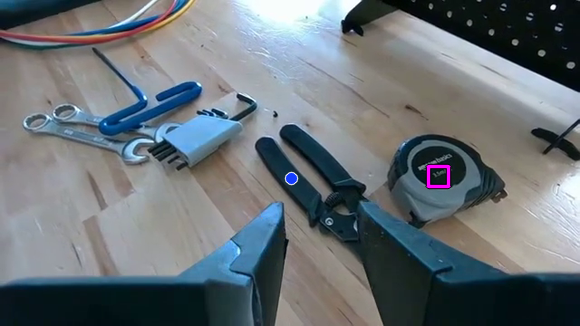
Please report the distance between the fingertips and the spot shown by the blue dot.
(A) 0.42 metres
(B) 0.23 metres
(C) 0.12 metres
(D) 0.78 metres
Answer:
C
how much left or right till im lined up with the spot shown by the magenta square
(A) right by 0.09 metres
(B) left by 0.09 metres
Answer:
A
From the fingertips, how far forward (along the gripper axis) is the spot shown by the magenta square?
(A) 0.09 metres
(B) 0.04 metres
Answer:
A
